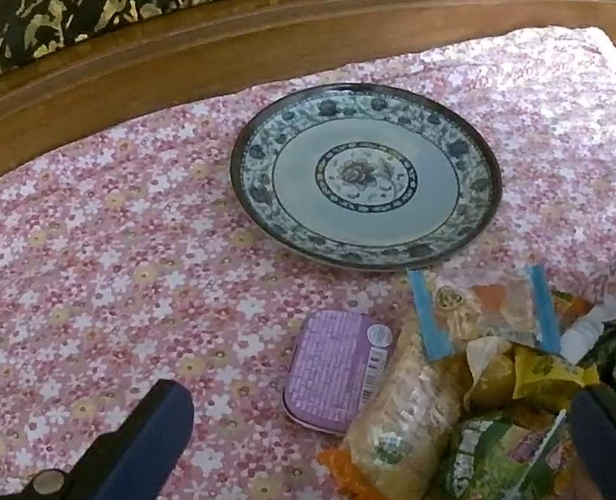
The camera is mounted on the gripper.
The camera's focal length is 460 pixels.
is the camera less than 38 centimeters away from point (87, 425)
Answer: Yes
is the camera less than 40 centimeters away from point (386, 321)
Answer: Yes
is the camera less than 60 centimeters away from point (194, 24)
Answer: Yes
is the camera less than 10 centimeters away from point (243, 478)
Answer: No
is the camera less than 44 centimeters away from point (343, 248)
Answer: Yes
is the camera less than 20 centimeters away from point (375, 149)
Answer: No
